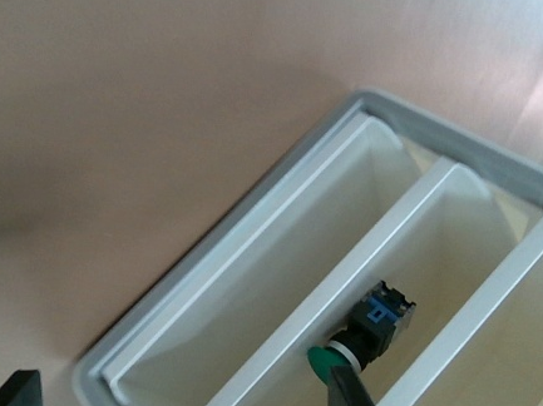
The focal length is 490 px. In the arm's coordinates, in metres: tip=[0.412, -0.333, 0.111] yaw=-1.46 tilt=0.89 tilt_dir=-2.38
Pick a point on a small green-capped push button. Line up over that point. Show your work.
Small green-capped push button: pixel (319, 357)
Where the gripper would land: (48, 193)
Error right in the image: about 0.112 m
Error up in the image: about -0.144 m
Image right, in the arm's axes = (cos(yaw), sin(yaw)) = (cos(-1.46), sin(-1.46)) = (0.111, -0.994)
Image up, in the arm's axes = (-sin(yaw), cos(yaw)) = (0.994, 0.111)
Move = error right * image right + error up * image up = 0.112 * (0.111, -0.994) + (-0.144) * (0.994, 0.111) = (-0.131, -0.127) m
New position = tip + move = (0.412, -0.333) + (-0.131, -0.127) = (0.281, -0.460) m
Distance to move = sqrt((-0.131)^2 + (-0.127)^2) = 0.182 m
Lined up to begin with (within 0.02 m)? 0.182 >= 0.02, so no
